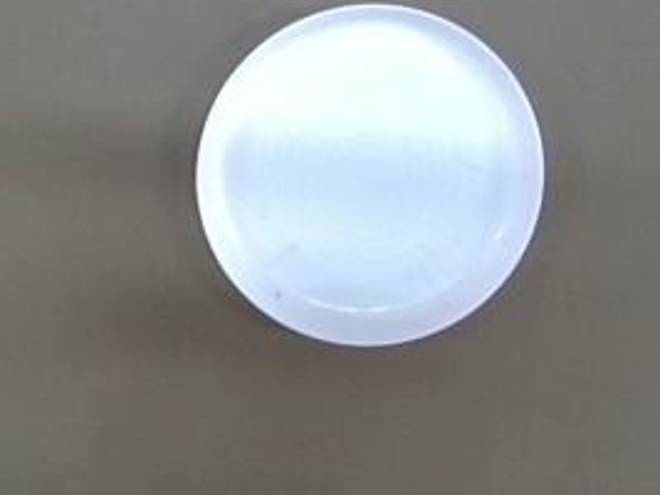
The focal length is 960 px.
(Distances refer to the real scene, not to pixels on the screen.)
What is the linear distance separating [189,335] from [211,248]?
0.05 m

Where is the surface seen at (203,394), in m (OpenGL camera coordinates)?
(-0.074, -0.085, -0.555)

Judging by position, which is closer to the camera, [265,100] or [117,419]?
[265,100]

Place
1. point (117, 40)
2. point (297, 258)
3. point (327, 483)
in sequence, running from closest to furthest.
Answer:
point (117, 40) → point (297, 258) → point (327, 483)

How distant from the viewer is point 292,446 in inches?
22.27

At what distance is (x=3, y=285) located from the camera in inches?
20.98

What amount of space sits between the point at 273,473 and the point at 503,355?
5.94 inches

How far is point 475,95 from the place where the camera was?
20.31 inches

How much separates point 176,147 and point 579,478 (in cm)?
30.5

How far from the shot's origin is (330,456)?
0.57 meters

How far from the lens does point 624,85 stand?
1.713 ft

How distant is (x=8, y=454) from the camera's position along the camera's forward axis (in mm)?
559

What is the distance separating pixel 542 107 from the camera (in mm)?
523

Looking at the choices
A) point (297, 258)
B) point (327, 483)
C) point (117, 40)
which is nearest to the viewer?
point (117, 40)

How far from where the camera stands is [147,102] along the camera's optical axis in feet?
1.68

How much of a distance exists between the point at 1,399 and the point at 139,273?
0.11m

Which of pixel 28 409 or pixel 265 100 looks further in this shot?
pixel 28 409

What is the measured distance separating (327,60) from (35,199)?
0.18 metres

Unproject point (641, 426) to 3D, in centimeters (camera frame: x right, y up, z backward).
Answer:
(18.0, -10.4, -57.3)

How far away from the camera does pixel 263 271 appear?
53.5cm

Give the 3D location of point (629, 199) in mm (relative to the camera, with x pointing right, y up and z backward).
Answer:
(164, 27, -538)

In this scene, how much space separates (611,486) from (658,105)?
225 millimetres

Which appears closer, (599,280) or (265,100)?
(265,100)
